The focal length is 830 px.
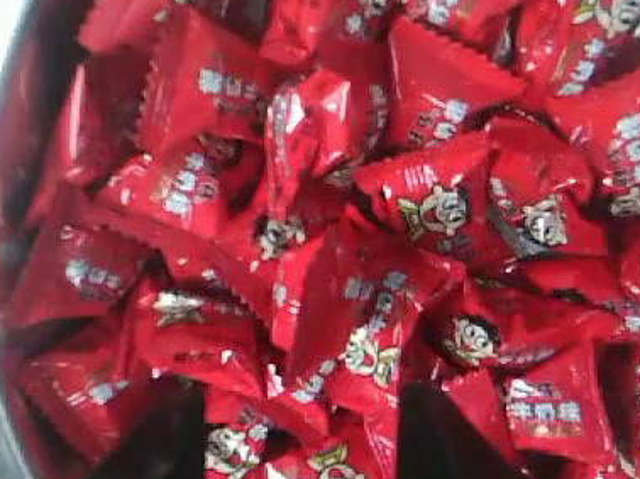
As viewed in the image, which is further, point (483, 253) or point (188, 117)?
point (483, 253)

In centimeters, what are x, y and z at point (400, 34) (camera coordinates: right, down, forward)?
(1.6, -4.2, 16.9)

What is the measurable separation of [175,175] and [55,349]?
5.0 cm

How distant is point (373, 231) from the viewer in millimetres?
177

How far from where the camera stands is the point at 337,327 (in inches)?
6.34

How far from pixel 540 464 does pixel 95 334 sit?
0.11 metres

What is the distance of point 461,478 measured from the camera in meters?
0.09

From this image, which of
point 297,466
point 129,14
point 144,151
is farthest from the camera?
point 297,466

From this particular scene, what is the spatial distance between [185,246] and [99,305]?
0.083 feet

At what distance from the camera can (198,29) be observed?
0.16m

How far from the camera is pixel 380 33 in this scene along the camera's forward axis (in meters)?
0.17

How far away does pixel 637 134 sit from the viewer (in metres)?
0.17

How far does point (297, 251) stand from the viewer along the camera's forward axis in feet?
0.52

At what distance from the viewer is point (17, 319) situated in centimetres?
17.2

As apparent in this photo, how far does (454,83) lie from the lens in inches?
6.72

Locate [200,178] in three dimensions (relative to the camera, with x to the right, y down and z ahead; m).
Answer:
(-0.025, -0.013, 0.174)

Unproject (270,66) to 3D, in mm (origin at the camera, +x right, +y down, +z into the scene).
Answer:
(-10, -35, 168)

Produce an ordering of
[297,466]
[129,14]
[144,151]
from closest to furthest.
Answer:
[129,14]
[144,151]
[297,466]

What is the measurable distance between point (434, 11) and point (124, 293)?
9.4 centimetres

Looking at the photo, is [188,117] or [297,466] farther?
[297,466]

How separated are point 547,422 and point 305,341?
0.223 ft

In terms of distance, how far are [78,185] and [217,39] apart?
4.2 cm
